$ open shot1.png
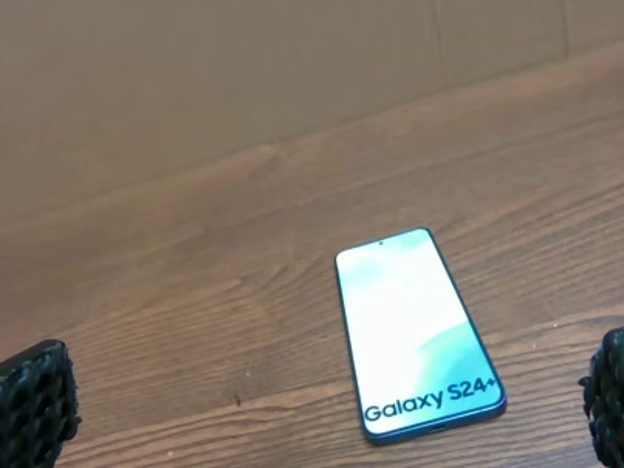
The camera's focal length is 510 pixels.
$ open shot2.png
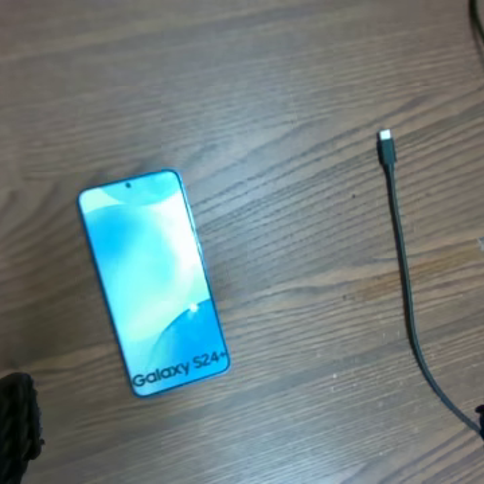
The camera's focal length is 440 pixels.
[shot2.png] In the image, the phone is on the left.
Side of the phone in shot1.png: right.
